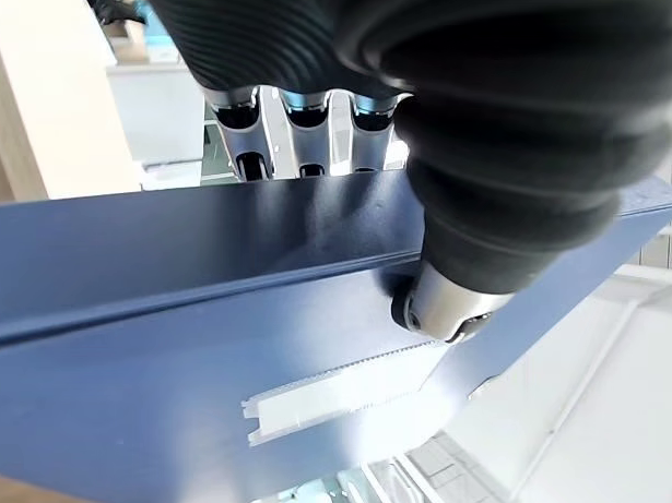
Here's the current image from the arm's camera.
Report the depth value at the surface at (227, 420).
15.2 centimetres.
I need to know which of the surface at (317, 58) and the surface at (608, 81) is farther from the camera.
Probably the surface at (317, 58).
Would you say the surface at (411, 250) or the surface at (519, 8) is farther from the camera?
The surface at (411, 250).
How far is the surface at (397, 241) from me, looking through this camera?
I'd say 10.6 centimetres.
Distance of the surface at (628, 143) from the lens?
About 5.1 centimetres from the camera.
How distant is the surface at (317, 58) from the surface at (628, 143)?
Roughly 6.1 centimetres in a straight line.
